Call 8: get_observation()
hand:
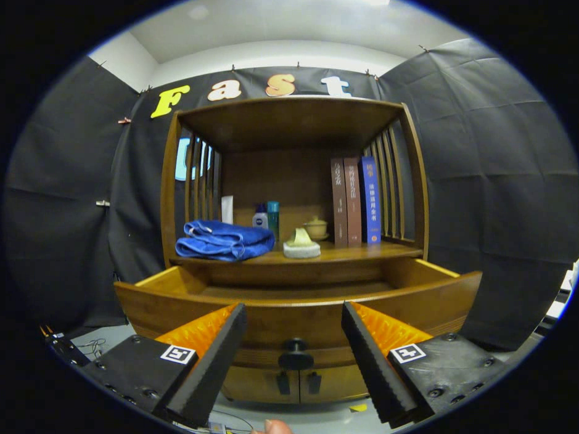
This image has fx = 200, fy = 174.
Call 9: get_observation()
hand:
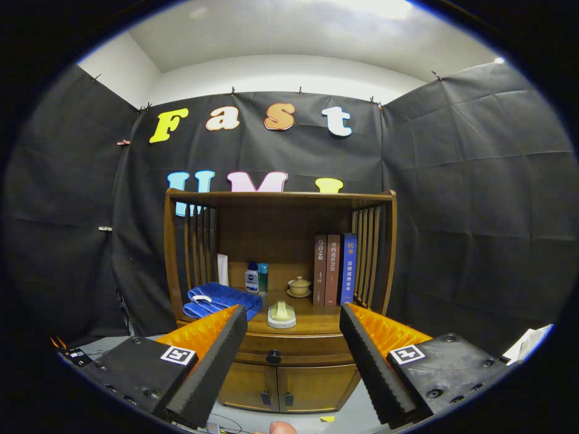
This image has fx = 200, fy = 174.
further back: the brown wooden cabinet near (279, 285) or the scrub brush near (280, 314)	The brown wooden cabinet.
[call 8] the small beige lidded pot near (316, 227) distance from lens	0.59 m.
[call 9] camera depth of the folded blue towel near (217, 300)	0.49 m.
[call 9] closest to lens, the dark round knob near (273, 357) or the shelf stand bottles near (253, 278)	The dark round knob.
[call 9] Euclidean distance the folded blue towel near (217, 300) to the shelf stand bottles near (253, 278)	0.23 m.
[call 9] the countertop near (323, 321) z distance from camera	0.48 m.
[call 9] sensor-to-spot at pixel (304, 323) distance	0.47 m.
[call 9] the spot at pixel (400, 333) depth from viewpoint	0.08 m.
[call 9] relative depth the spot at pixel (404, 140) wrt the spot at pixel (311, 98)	-0.18 m.
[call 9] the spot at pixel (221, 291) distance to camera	0.54 m.
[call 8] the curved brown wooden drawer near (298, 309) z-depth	0.17 m.
